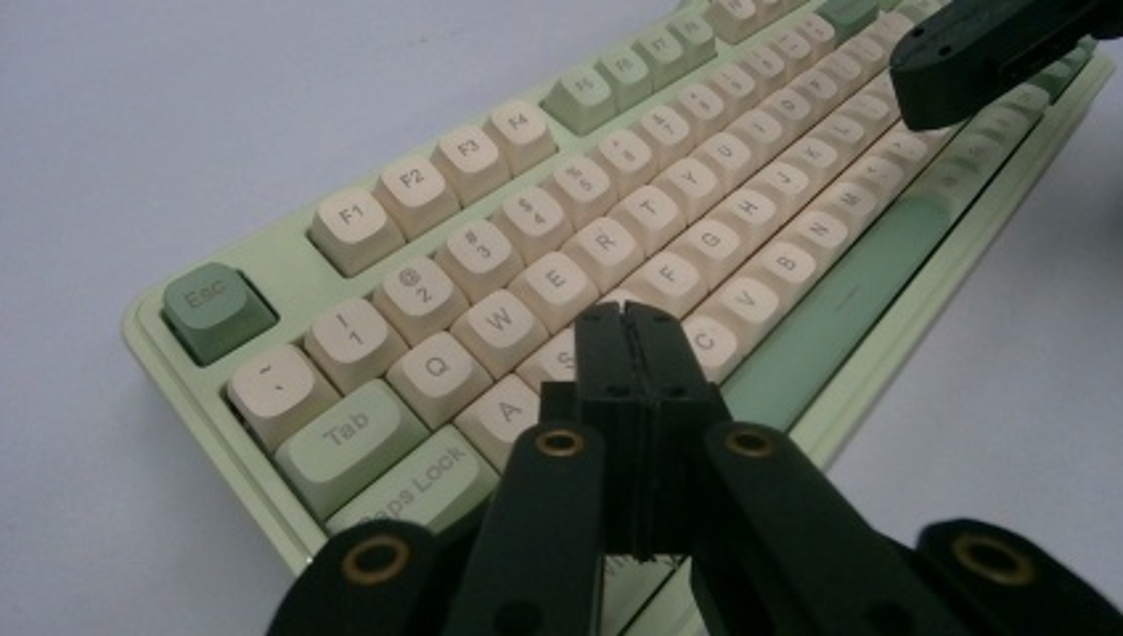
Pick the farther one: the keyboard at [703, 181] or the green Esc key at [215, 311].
the keyboard
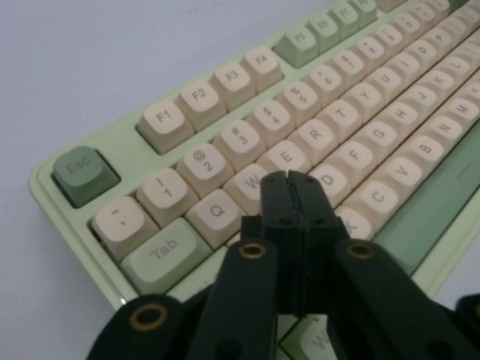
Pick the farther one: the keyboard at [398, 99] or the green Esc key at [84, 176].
the keyboard
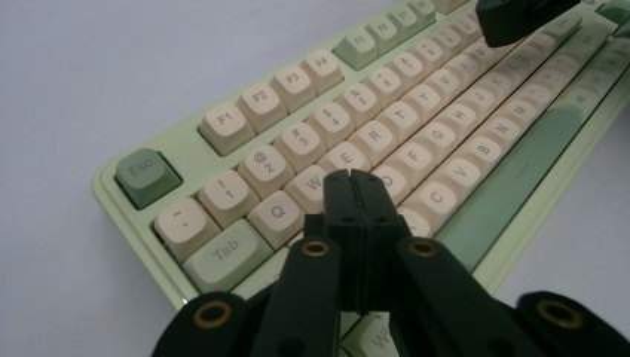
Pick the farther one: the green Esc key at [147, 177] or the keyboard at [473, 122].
the keyboard
